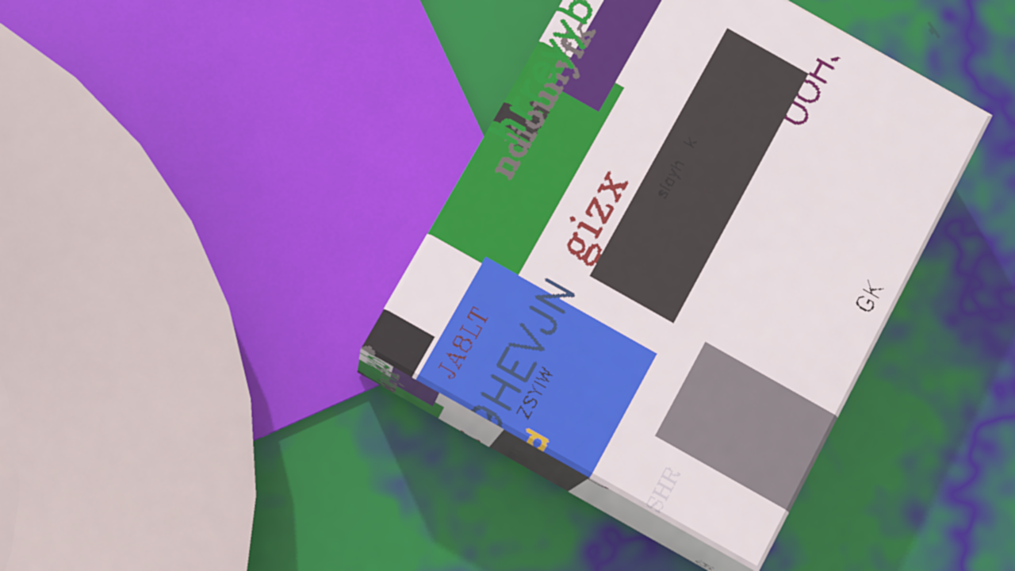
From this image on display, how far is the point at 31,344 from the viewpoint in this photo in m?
0.326

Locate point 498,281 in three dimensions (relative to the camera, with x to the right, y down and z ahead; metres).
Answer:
(-0.002, -0.001, 0.314)

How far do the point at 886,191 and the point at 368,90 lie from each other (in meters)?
0.096

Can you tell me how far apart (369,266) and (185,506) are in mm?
55

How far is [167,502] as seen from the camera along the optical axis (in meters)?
0.318

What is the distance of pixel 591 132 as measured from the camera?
1.052 feet

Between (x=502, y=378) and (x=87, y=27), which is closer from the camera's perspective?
(x=502, y=378)

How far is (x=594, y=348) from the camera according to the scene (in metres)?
0.313

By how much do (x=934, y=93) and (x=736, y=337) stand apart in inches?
2.22

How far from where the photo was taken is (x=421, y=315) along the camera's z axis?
31.2 centimetres

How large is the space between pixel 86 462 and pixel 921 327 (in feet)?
0.502

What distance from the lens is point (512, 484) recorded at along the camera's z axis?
0.338 meters

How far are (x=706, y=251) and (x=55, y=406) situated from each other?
0.114 metres

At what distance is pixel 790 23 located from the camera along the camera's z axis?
1.076 ft

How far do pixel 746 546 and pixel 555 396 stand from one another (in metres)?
0.040

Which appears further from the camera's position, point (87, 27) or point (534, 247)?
point (87, 27)

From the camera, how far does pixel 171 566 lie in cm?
31.5

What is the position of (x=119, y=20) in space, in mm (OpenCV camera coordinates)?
(-71, -48, 345)

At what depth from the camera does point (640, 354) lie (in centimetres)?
31.4

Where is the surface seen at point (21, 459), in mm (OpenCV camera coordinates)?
(-83, 30, 324)
